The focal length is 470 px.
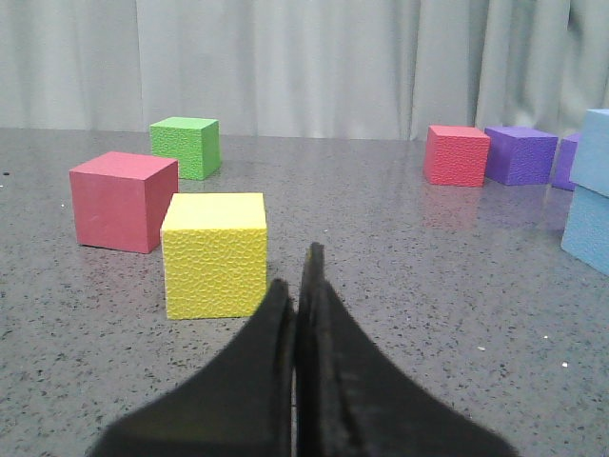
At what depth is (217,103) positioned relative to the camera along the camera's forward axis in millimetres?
762

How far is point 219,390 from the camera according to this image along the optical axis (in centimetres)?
6.9

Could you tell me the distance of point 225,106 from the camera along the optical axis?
76.4cm

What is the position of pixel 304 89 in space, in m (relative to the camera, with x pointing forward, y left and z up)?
(0.760, 0.001, 0.191)

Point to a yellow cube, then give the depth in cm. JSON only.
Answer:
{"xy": [214, 253], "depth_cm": 27.1}

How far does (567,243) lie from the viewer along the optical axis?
0.396m

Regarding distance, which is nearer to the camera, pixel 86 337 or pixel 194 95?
pixel 86 337

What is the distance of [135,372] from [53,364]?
4.4 cm

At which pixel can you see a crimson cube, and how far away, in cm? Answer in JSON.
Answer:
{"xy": [123, 201], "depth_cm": 35.0}

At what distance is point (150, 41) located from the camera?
721 mm

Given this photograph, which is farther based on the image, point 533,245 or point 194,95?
point 194,95

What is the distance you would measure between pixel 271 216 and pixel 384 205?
124mm

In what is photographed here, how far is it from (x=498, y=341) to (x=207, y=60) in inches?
24.19

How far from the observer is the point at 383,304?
0.308 meters

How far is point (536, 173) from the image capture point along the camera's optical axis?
573 millimetres

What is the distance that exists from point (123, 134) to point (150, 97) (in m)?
0.074

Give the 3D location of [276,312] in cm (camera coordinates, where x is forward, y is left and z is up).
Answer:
(10.1, 0.6, -2.3)

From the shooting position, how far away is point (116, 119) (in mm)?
767

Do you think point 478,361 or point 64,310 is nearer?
point 478,361
